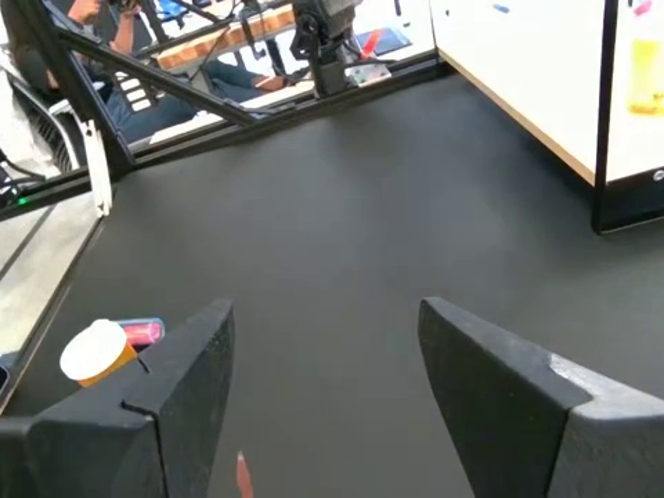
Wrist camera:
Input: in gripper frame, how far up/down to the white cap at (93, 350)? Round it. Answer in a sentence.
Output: It's 12 cm down.
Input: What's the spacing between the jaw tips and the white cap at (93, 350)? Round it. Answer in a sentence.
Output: It measures 26 cm.
